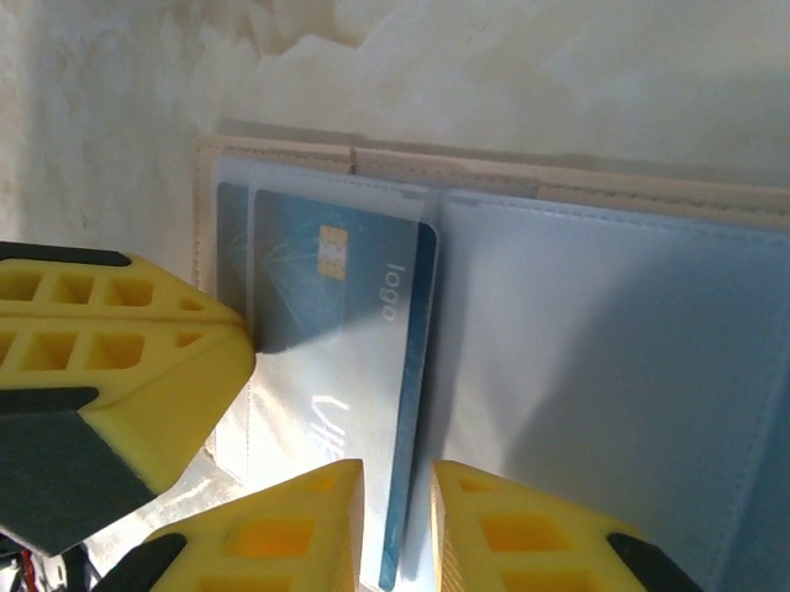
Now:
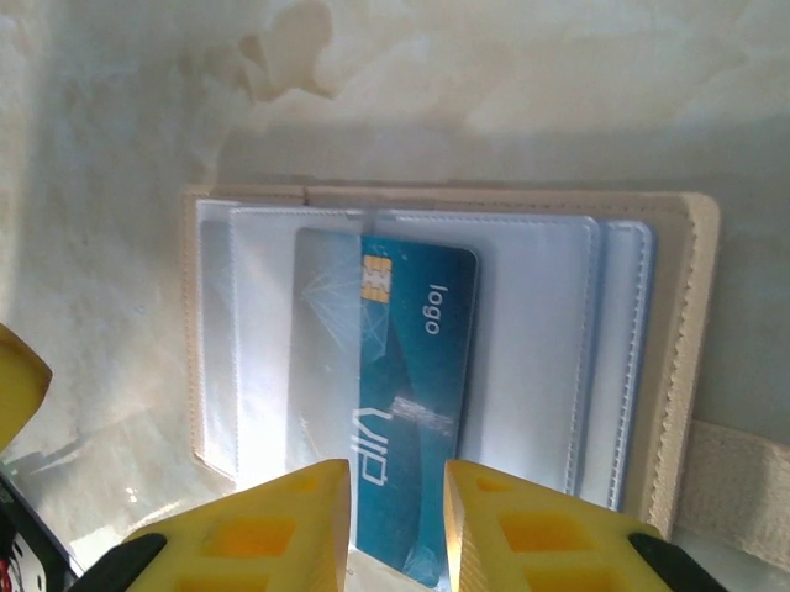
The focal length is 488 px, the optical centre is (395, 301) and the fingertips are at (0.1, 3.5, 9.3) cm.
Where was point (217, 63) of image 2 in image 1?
[218, 9]
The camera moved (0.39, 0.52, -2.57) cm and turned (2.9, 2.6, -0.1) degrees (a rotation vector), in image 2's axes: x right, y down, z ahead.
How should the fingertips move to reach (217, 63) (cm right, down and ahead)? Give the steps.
In image 1: (218, 9)
Lens distortion: small
Without the rotation = (218, 9) rotated by (-2.9, -2.6, 0.1) degrees = (198, 37)
Disparity in y = 37 - 63 = -26 px
Pixels from centre = 37 - 301 = -264 px
Depth = (focal length · move down - pixels from centre · move ahead) / disparity = (488 · 0.52 - (-264) · (-2.57)) / (-26) = (253.76 - 678.48) / (-26) = -424.72 / (-26) = 16.3 cm
Right of the camera ≈ -6.0 cm
Down from the camera ≈ -8.1 cm
Offset = (right, down, depth) - fingertips = (-6.0, -8.1, 16.3) - (0.1, 3.5, 9.3) = (-6.1, -11.6, 7.0) cm
Between the fingers? no
